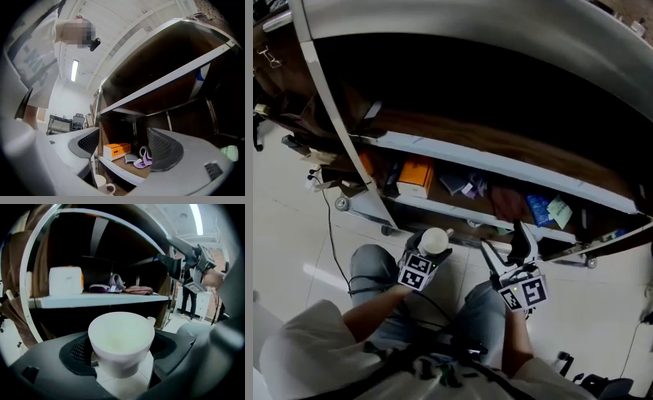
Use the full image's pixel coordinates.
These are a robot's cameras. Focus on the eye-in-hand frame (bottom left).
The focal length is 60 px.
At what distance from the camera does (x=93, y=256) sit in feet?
1.35

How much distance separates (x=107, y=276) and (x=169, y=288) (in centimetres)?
58.1

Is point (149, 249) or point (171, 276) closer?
point (171, 276)

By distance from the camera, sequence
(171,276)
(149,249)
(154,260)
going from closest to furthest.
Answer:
(171,276) → (149,249) → (154,260)

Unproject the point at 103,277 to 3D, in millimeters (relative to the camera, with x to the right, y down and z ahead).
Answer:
(-170, -222, 519)

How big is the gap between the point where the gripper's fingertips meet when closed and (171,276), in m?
0.23

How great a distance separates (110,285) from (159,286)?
1.608 feet

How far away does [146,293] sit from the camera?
257 mm

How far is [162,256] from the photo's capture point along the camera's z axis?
0.490 feet

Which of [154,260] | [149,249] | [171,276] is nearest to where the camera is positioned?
[171,276]

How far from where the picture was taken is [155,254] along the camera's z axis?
29.7cm

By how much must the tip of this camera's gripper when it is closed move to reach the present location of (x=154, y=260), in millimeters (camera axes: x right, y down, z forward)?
(254, -371, 257)

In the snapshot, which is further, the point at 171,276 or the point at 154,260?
the point at 154,260

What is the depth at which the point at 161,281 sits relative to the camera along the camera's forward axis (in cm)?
47.7

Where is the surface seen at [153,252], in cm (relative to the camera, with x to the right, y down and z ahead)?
(20.8, -31.9, 28.1)

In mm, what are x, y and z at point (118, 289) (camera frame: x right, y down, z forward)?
(-11, -47, 245)

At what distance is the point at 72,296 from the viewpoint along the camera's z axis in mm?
111

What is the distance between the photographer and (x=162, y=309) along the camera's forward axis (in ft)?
1.54

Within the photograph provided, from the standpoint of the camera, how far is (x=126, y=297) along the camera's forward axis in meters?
0.18

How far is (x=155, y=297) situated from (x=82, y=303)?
1.000ft

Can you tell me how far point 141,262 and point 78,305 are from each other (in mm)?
577

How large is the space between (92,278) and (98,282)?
0.07 m

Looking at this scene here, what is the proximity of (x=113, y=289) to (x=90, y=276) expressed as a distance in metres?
0.37

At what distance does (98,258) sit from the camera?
43.8 cm
